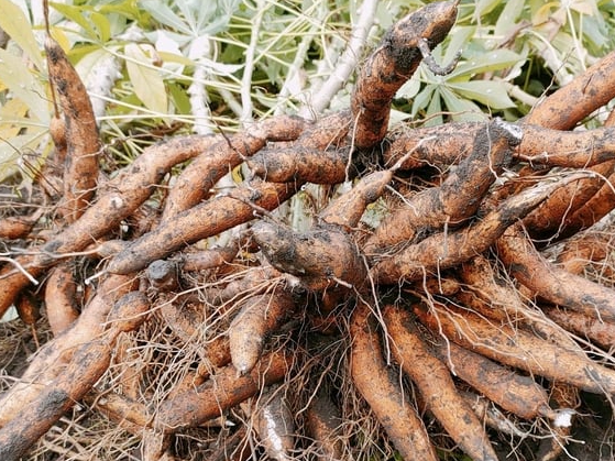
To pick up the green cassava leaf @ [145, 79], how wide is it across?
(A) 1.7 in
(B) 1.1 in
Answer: (A)
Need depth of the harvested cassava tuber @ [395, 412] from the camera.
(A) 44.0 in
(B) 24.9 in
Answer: (A)
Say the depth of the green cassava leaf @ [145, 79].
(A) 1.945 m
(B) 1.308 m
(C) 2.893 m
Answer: (B)
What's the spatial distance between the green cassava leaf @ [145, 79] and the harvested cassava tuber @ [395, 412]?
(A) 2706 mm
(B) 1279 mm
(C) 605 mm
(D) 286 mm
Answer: (C)
